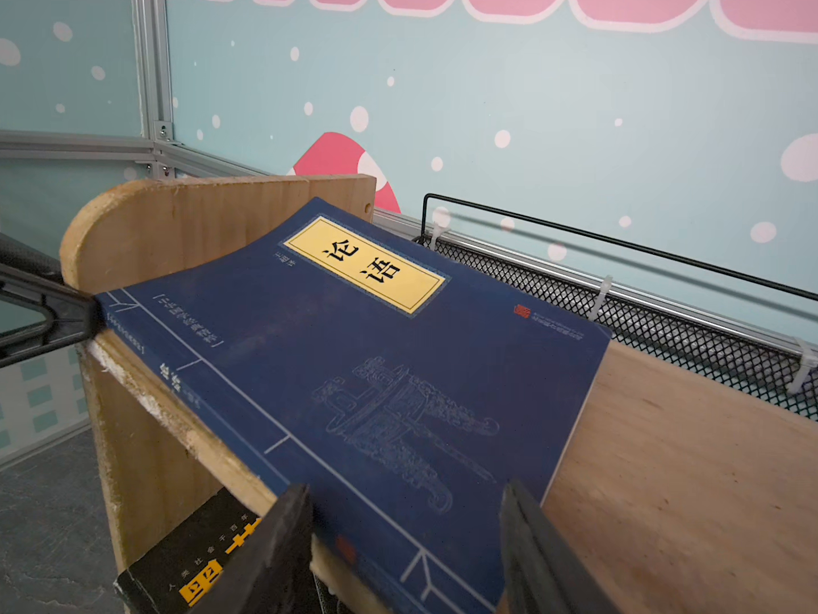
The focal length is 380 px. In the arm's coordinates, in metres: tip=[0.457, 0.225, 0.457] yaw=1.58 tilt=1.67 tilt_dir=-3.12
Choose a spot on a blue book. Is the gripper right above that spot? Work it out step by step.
Blue book: pixel (386, 378)
Going straight down, the gripper lands at: (395, 535)
Offset right in the image ≈ -0.006 m
Offset up in the image ≈ 0.053 m
Image right, in the arm's axes = (cos(yaw), sin(yaw)) = (cos(1.58), sin(1.58)) = (-0.009, 1.000)
Image up, in the arm's axes = (-sin(yaw), cos(yaw)) = (-1.000, -0.009)
Move = offset right × image right + offset up × image up = -0.006 × (-0.009, 1.000) + 0.053 × (-1.000, -0.009) = (-0.053, -0.006) m
New position = tip + move = (0.457, 0.225) + (-0.053, -0.006) = (0.404, 0.219) m
Length of the move = √((-0.053)² + (-0.006)²) = 0.053 m
Lined up (within 0.02 m)? 0.053 ≥ 0.02, so no
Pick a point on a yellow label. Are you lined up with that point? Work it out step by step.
Yellow label: pixel (397, 281)
Going straight down, the gripper lands at: (395, 535)
Offset right in the image ≈ -0.004 m
Offset up in the image ≈ 0.116 m
Image right, in the arm's axes = (cos(yaw), sin(yaw)) = (cos(1.58), sin(1.58)) = (-0.009, 1.000)
Image up, in the arm's axes = (-sin(yaw), cos(yaw)) = (-1.000, -0.009)
Move = offset right × image right + offset up × image up = -0.004 × (-0.009, 1.000) + 0.116 × (-1.000, -0.009) = (-0.116, -0.005) m
New position = tip + move = (0.457, 0.225) + (-0.116, -0.005) = (0.341, 0.220) m
Length of the move = √((-0.116)² + (-0.005)²) = 0.116 m
Lined up (within 0.02 m)? 0.116 ≥ 0.02, so no
